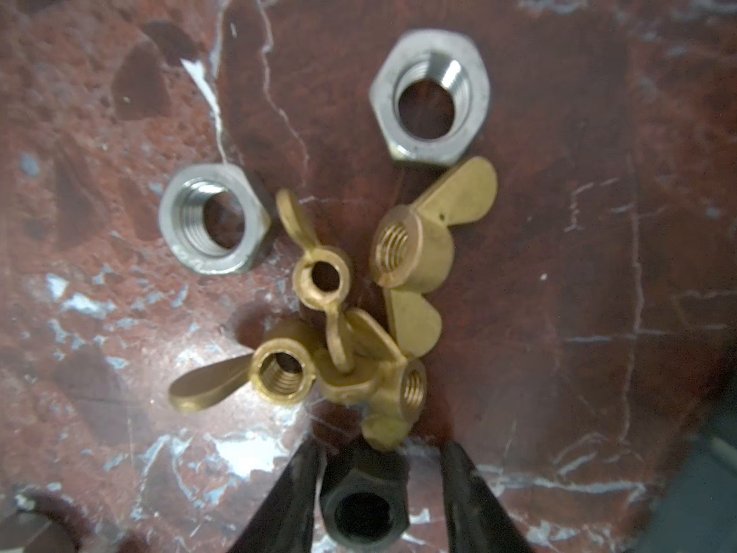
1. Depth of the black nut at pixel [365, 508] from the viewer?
9.0 centimeters
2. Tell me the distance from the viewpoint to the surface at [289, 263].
8.6 centimeters
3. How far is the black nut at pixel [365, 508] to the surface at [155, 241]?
9.1 centimeters
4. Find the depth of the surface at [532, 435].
9.4 centimeters
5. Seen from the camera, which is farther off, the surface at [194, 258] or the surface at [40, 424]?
the surface at [40, 424]
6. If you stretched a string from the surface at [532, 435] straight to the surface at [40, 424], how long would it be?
15.1 centimeters
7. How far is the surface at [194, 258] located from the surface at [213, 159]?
2.5 centimeters
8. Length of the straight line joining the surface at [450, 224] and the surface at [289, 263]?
4.4 centimeters
